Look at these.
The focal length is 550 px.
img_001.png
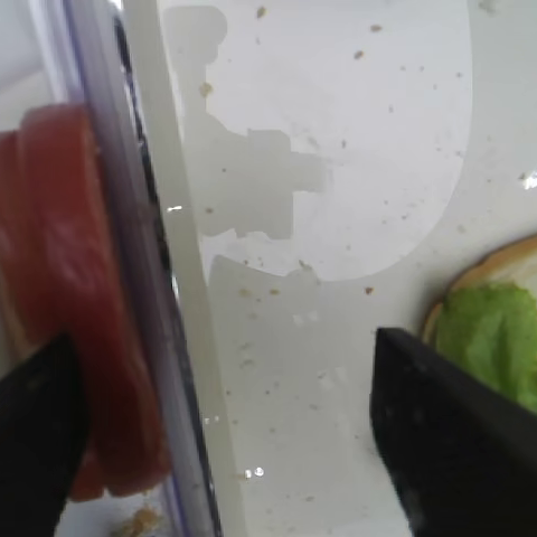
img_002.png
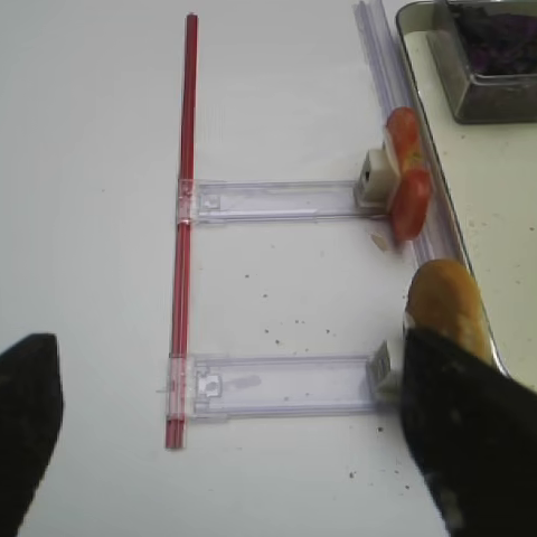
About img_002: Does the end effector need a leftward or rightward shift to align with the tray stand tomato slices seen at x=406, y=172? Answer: Right
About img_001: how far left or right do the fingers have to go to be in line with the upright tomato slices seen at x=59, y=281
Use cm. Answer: Left: 3.4 centimetres
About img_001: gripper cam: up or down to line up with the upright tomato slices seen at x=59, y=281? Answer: Up
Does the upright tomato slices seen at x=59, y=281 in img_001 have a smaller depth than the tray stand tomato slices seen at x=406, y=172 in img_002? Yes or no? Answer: Yes
